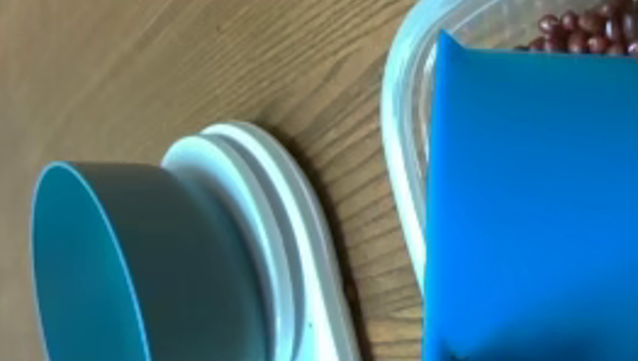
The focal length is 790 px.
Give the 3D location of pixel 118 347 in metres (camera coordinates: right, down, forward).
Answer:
(-0.110, 0.093, 0.477)

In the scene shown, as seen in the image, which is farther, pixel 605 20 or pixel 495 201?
pixel 605 20

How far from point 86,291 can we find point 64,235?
0.119 ft

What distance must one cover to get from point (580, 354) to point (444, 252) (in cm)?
2.2

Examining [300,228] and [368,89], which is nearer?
[368,89]

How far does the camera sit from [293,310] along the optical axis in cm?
38.1

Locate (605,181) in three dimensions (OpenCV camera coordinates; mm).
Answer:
(40, 0, 105)

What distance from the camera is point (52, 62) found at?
746mm

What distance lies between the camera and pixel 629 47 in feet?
0.64

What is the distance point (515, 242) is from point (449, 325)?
0.046ft

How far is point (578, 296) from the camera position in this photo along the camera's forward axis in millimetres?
99

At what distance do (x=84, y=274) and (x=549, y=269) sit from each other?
407 millimetres

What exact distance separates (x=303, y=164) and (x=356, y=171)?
4.7 cm

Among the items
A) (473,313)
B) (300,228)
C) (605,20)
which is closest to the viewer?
(473,313)

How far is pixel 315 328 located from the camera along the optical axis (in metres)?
0.38

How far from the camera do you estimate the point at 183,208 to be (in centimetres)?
37.8

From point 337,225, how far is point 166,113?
0.659ft

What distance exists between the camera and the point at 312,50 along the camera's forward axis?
38.7 cm

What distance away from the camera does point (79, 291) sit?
474 mm

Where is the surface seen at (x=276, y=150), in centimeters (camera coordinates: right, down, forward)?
(-1.9, -1.6, 40.2)

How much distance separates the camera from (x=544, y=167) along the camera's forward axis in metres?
0.11

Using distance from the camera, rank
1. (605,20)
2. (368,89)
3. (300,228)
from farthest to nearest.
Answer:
(300,228)
(368,89)
(605,20)
